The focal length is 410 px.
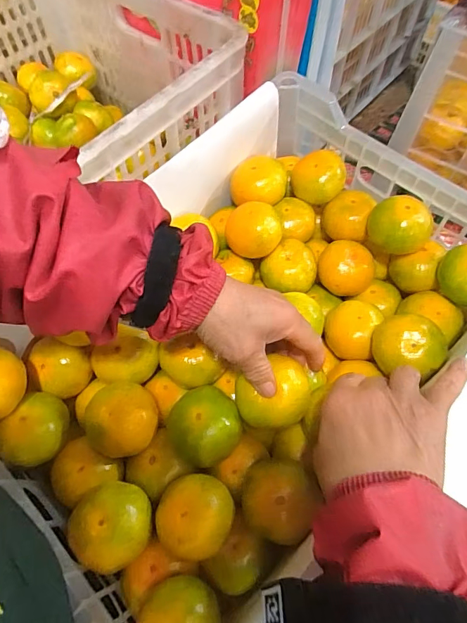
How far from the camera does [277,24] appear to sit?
19.91 inches

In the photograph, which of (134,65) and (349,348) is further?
(134,65)

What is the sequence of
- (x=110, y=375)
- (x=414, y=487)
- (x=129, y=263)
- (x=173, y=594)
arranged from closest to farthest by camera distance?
(x=414, y=487), (x=129, y=263), (x=173, y=594), (x=110, y=375)

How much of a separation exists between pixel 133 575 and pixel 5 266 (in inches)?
10.35

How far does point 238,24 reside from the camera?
50.4 cm

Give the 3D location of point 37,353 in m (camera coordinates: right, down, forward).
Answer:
(-0.188, 0.040, 0.392)

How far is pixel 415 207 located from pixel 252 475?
1.036 feet

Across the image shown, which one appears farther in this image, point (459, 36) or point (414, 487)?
point (459, 36)

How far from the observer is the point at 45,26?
0.713 metres

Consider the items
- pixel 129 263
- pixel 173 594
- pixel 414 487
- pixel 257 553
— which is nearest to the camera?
pixel 414 487

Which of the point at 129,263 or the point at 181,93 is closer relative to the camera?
the point at 129,263

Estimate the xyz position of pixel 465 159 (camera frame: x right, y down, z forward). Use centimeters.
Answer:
(32.3, -21.2, 57.1)

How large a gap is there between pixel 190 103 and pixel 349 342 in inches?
12.77

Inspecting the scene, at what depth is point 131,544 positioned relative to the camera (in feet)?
1.039

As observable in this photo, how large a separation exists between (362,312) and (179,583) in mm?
290

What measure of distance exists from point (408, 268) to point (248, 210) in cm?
18.9

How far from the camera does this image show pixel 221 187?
0.503 meters

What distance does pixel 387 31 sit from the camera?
794 millimetres

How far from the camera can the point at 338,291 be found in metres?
0.462

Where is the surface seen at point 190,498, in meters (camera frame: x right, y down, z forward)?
(-0.034, 0.147, 0.323)

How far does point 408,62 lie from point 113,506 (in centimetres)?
117.0

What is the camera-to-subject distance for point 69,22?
27.22 inches

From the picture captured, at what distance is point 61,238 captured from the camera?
0.240 m
